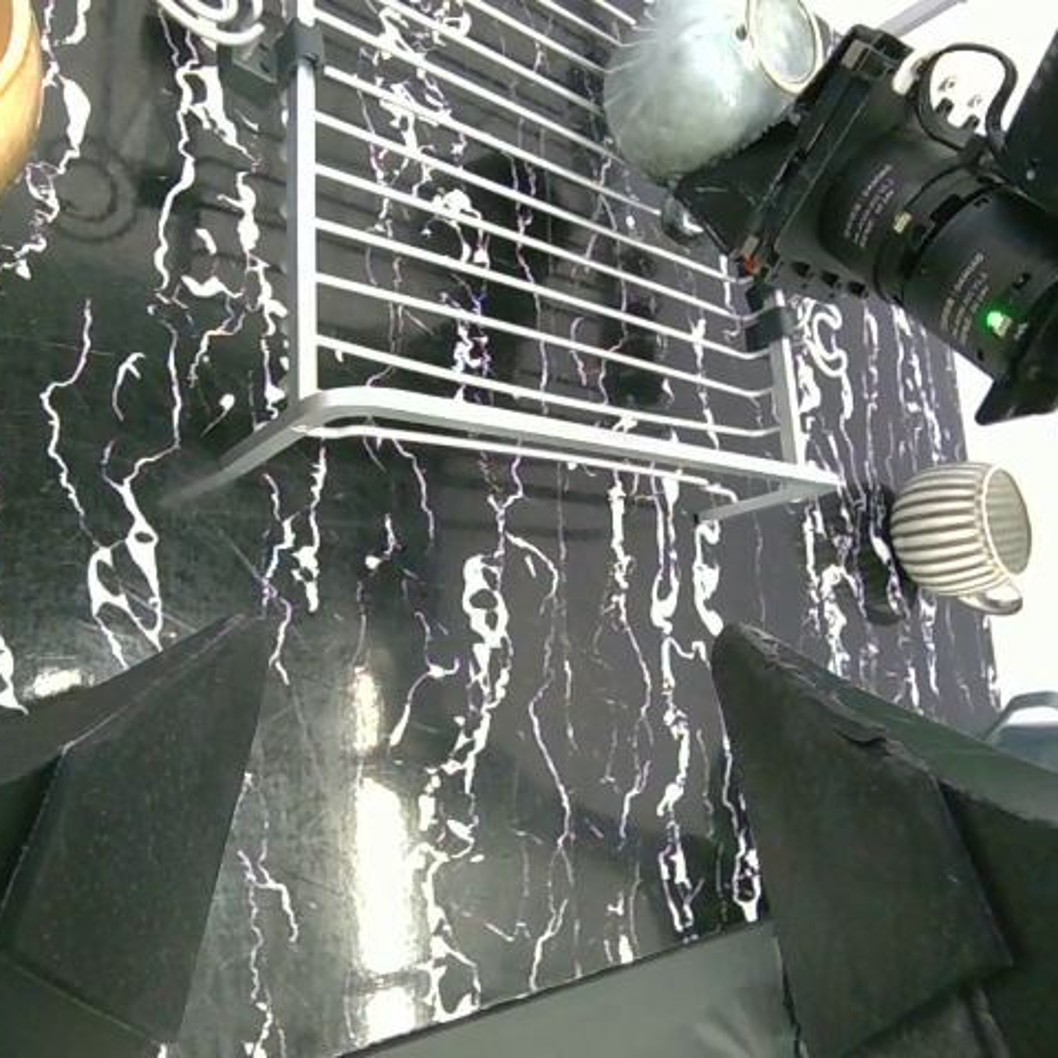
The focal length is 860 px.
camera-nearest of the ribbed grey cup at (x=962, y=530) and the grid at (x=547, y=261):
The grid.
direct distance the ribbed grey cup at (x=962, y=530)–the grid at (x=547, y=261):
36.3 centimeters.
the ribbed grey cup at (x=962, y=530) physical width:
11.0 centimeters.
